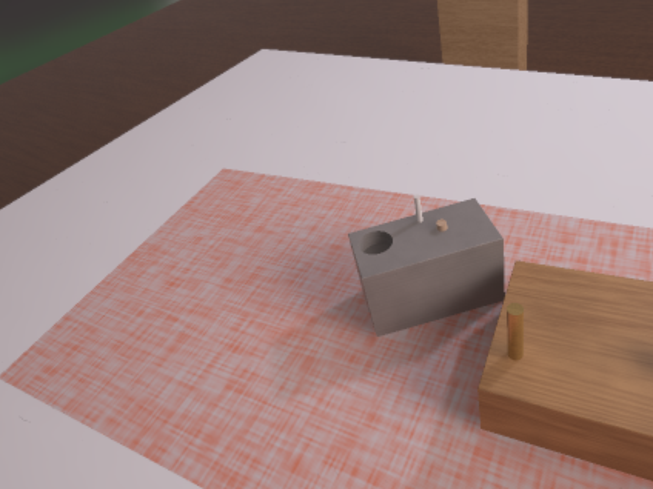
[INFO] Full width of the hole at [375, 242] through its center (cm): 2.9
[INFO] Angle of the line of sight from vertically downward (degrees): 50
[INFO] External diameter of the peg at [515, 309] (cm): 1.0
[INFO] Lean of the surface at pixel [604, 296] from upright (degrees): 90
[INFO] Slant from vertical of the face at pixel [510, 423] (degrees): 0
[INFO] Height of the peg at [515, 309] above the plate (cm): 4.7
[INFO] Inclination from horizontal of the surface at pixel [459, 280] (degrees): 90
